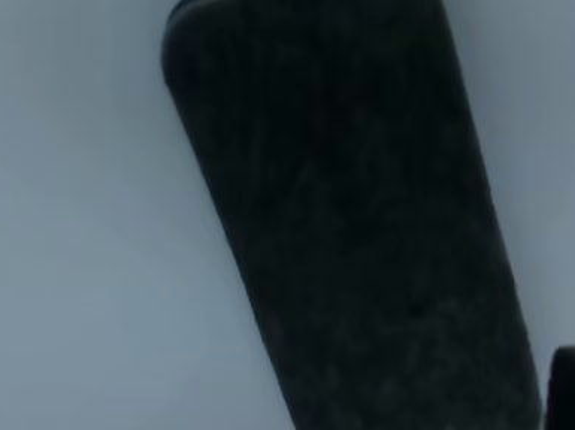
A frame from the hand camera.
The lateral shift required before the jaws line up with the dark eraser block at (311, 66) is 1.7cm right.
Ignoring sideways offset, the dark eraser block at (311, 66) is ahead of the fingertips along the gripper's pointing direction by 6.6cm.
